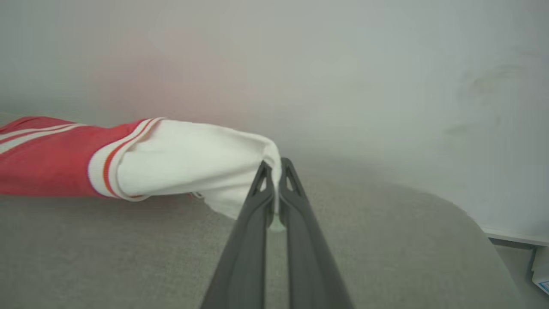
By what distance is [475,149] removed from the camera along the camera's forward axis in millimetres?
412

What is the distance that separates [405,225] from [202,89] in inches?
15.41

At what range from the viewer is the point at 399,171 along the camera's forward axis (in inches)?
18.85

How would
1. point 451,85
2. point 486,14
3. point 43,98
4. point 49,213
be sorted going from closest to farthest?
point 49,213 → point 486,14 → point 451,85 → point 43,98

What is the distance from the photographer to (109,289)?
0.159 m

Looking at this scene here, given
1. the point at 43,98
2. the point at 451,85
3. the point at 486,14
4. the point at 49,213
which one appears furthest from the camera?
the point at 43,98

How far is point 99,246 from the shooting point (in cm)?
18.0

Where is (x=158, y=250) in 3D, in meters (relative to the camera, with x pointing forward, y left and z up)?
(0.185, 0.103, -0.089)

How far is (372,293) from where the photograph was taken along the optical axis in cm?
18.6

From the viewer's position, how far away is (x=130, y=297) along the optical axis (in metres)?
0.157

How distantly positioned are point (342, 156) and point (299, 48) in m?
0.249

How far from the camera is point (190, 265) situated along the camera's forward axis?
0.180 m

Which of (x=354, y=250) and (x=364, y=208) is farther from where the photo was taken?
(x=364, y=208)

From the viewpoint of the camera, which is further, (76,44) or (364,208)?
(76,44)

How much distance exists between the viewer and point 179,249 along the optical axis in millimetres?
189

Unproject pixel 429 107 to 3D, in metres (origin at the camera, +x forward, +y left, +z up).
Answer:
(0.362, -0.278, 0.080)

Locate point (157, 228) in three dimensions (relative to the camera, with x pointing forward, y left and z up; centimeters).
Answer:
(19.9, 11.2, -7.4)

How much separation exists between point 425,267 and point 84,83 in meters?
0.648

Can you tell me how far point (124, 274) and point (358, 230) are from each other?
0.229 meters

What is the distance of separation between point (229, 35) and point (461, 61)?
35.9cm

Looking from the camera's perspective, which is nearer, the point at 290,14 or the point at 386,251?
the point at 386,251

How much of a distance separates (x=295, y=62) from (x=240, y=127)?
0.176m

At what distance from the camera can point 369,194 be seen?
0.910 ft
